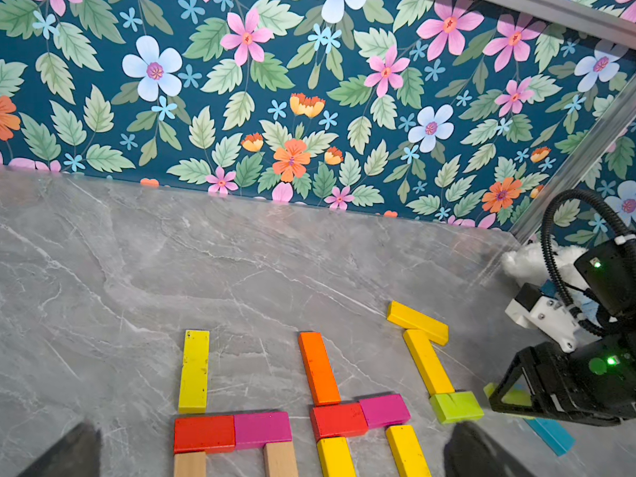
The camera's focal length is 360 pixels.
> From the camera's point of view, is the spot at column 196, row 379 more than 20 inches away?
No
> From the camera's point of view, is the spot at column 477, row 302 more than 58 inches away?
No
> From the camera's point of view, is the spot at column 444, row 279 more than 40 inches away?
No
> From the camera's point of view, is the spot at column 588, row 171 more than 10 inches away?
Yes
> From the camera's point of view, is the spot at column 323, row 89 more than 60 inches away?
No
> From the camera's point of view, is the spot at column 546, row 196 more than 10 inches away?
Yes
